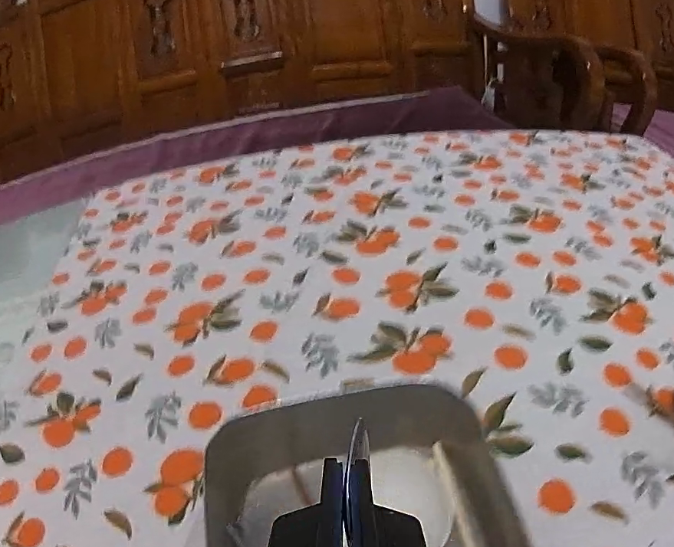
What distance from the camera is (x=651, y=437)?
0.226 metres

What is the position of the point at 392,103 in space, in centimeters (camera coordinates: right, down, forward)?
(13.4, -42.6, 111.0)

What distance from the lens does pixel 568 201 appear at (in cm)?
45.9

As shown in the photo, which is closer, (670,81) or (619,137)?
(619,137)

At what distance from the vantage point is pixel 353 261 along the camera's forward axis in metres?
0.386

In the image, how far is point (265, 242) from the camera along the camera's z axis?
42.5 cm

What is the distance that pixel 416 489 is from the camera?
0.213 metres

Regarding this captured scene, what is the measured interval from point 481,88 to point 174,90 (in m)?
0.793

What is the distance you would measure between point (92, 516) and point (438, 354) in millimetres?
237

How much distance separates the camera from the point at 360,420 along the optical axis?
0.694 feet

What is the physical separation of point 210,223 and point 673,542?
466 mm

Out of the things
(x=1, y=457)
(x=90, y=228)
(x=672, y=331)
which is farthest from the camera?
(x=90, y=228)

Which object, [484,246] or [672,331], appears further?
[484,246]

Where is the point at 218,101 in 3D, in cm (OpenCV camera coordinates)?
(-30.3, -45.4, 114.2)

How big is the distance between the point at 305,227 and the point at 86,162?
0.892 m

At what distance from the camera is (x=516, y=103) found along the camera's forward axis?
953 millimetres

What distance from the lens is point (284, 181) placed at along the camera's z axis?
1.727 feet
